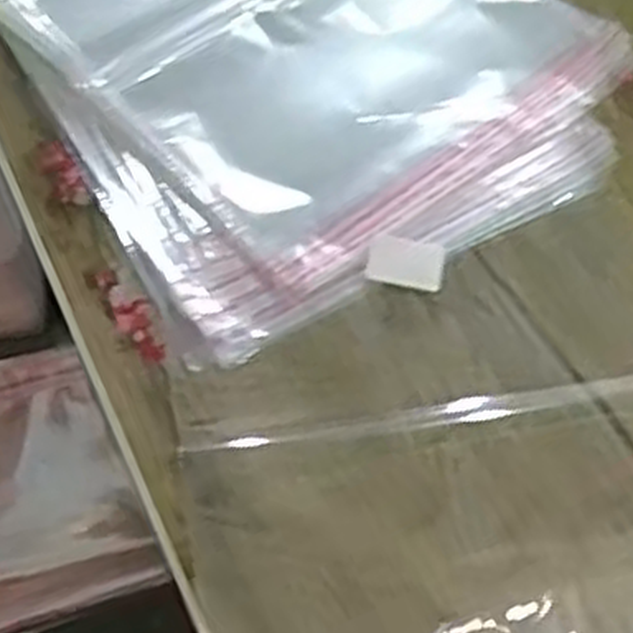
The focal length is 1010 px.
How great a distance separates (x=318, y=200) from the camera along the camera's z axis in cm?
59.2

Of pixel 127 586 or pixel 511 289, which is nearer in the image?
pixel 511 289

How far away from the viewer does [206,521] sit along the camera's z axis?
0.476 meters

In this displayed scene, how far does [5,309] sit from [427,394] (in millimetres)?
571

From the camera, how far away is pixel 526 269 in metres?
0.554

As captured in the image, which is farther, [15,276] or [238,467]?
[15,276]

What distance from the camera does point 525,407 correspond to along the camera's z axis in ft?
1.680

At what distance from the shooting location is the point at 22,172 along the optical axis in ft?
1.927

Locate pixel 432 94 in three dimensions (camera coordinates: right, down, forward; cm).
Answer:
(6.9, -13.3, 61.0)

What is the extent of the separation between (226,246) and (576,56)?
25.0cm

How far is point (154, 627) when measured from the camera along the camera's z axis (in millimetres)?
898

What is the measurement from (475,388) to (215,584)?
0.160 m

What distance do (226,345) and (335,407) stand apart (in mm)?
65

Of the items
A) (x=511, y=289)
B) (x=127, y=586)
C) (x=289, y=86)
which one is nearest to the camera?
(x=511, y=289)

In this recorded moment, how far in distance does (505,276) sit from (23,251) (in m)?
0.517

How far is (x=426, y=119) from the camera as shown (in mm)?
608

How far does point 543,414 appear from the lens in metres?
0.511

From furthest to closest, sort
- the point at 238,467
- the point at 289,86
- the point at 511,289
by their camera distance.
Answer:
the point at 289,86, the point at 511,289, the point at 238,467

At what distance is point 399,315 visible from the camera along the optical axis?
53.5cm

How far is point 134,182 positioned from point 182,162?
30 mm

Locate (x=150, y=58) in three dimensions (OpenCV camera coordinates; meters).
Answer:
(-0.104, -0.163, 0.623)

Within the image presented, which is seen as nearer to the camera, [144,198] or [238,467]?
[238,467]

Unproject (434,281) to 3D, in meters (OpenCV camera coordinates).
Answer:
(0.062, -0.019, 0.547)
